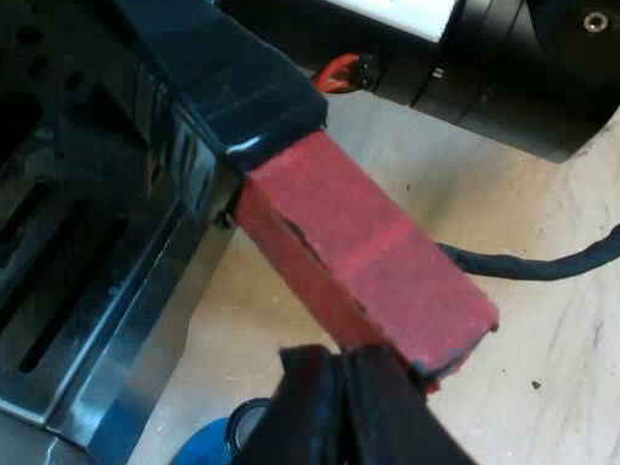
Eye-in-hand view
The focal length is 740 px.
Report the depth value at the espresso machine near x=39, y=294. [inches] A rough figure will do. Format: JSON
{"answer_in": 10}
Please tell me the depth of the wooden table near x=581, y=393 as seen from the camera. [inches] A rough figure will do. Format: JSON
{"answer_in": 13}
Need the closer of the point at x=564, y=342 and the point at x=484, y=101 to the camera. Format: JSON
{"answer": "point at x=484, y=101"}
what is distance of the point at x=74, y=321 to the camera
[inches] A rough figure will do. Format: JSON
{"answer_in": 10}
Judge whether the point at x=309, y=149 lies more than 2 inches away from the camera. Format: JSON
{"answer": true}
